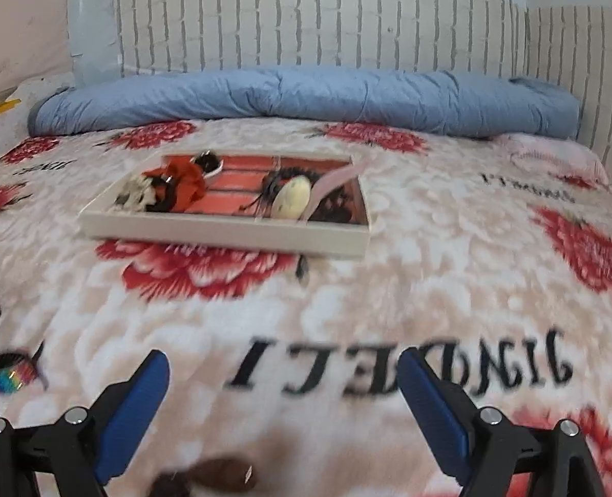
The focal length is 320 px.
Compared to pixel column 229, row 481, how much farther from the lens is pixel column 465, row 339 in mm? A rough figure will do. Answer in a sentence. Pixel column 465, row 339 is farther from the camera than pixel column 229, row 481 by 92 millimeters.
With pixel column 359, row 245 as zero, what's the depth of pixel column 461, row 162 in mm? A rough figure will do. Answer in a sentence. The front-to-back separation from pixel column 359, row 245 back to pixel column 461, row 162 is 308 millimeters.
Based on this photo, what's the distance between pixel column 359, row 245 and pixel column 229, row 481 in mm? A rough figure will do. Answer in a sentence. The vector from pixel column 359, row 245 to pixel column 229, row 481 has a length of 233 millimeters.
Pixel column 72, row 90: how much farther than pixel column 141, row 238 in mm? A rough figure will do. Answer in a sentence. The difference in camera distance, pixel column 72, row 90 minus pixel column 141, row 238, is 611 millimeters.
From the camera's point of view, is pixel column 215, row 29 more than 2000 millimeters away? nope
